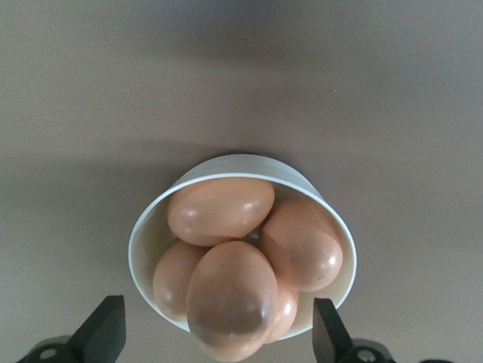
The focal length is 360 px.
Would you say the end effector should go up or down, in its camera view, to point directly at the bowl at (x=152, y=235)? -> That's a move up.
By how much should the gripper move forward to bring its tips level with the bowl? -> About 1.5 in along the axis.
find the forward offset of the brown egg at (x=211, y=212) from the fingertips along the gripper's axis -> Looks like 0.7 in.
